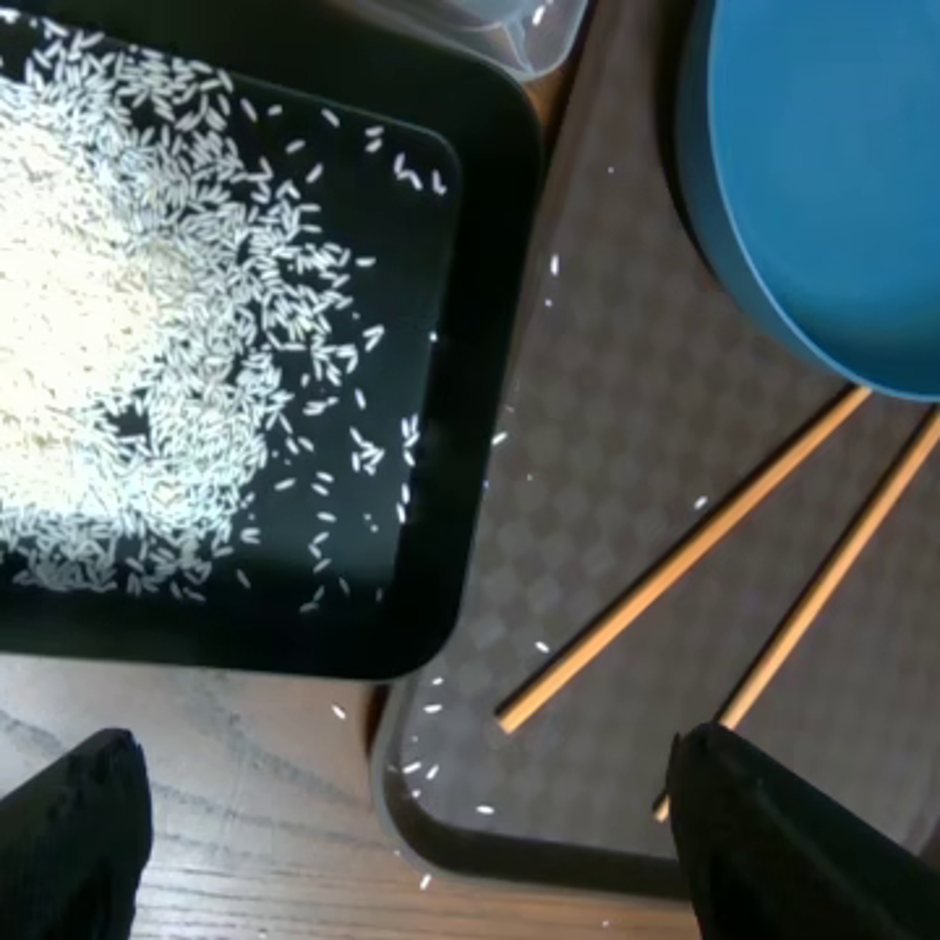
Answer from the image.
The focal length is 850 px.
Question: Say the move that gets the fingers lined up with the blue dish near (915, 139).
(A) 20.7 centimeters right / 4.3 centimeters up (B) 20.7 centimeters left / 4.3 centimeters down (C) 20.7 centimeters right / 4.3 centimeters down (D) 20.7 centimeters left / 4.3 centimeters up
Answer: A

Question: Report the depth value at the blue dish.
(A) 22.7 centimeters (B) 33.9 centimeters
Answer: B

